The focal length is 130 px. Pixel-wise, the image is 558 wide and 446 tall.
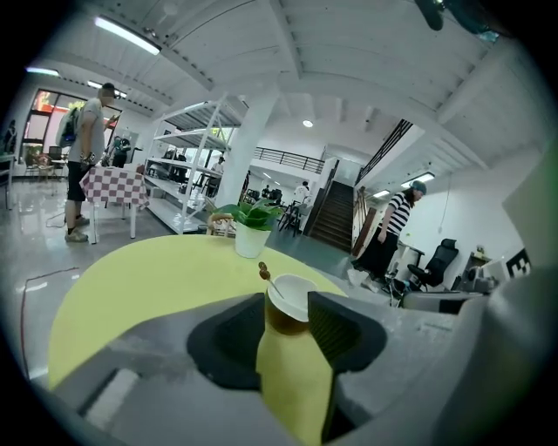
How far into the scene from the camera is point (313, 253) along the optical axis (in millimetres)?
2152

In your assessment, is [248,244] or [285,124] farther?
[285,124]

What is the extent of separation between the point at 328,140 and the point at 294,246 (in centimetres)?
551.8

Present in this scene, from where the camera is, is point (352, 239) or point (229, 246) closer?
point (229, 246)

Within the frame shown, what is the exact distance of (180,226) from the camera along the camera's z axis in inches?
54.95

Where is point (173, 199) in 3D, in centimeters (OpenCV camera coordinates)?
(-237.2, -55.0, 240.7)

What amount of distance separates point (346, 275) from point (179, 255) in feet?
6.436

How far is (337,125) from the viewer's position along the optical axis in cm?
489.1

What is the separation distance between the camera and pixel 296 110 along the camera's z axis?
4.857 meters

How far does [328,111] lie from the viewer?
4401 millimetres

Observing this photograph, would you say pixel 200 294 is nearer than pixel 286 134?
Yes

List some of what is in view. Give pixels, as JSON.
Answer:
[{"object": "cup", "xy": [291, 302]}, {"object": "striped shirt", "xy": [397, 226]}]

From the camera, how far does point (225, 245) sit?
1.299ft

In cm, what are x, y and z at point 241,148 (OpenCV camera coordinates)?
(-51.0, -100.7, 155.5)

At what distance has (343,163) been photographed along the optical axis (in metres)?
5.342

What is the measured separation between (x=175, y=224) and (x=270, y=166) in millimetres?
5531

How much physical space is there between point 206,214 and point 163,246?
2190mm

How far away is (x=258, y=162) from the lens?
20.849ft
